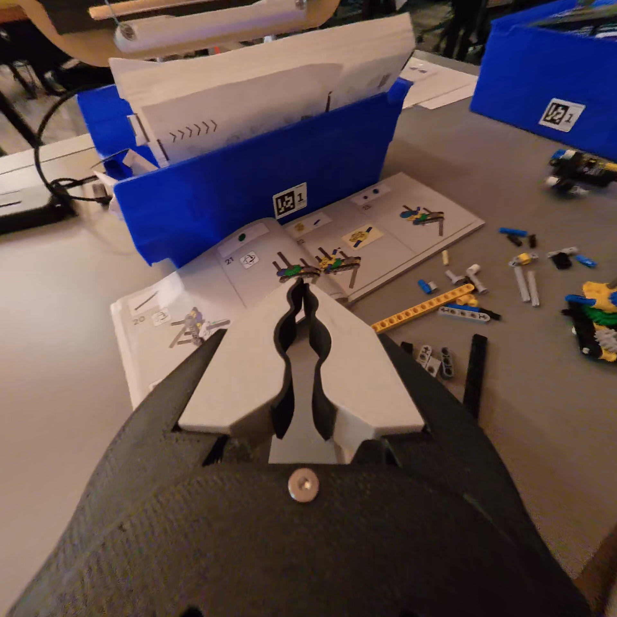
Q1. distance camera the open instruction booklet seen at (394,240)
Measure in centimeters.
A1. 27.1 centimeters.

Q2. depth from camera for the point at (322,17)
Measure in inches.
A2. 12.8 inches.

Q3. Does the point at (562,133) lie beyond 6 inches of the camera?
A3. Yes.

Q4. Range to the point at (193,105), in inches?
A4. 6.6 inches.

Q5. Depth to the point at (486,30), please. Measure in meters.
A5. 1.749 meters.

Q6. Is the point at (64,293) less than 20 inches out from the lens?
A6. Yes.

